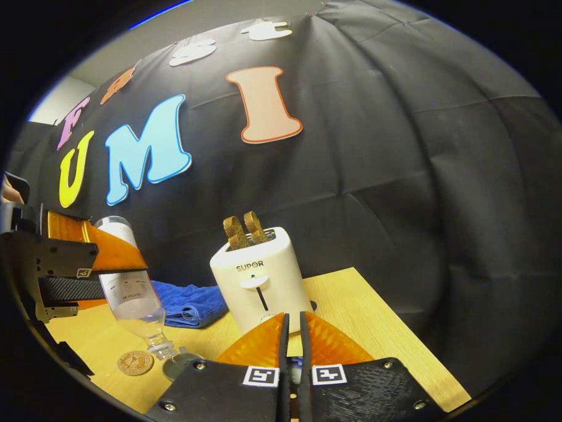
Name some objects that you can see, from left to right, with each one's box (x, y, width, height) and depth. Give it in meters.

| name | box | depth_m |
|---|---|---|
| blue letter M | [104, 94, 87, 112] | 0.400 |
| blue towel | [151, 280, 77, 48] | 0.324 |
| white toaster | [210, 227, 103, 107] | 0.230 |

